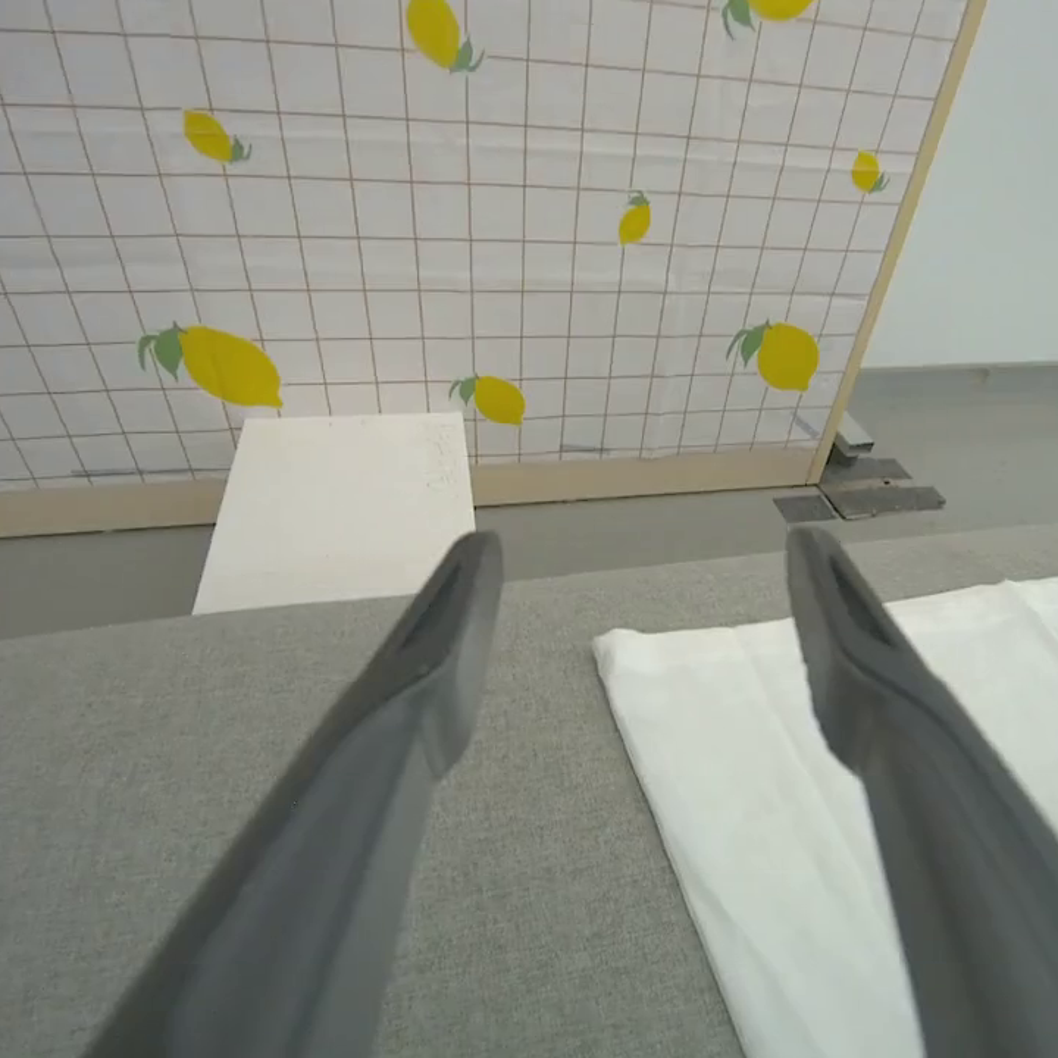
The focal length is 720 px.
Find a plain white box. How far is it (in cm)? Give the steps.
Pixel: (338, 507)
Edges: (218, 516), (471, 493)
Size in the image = √((471 - 218)² + (516 - 493)²) = 254 px
Actual size ≈ 22.6 cm
Distance from the camera = focal length · actual size / size in the image = 720 · 22.6 / 254 = 64.1 cm
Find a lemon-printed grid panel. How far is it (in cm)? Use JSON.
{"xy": [118, 222], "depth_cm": 59.8}
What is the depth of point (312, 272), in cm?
66.5
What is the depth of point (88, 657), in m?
0.283
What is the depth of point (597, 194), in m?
0.678
